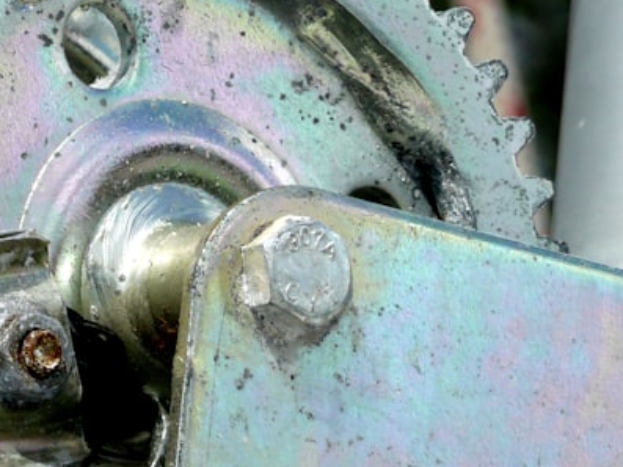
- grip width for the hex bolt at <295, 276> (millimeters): 16
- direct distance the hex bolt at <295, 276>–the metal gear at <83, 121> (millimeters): 70
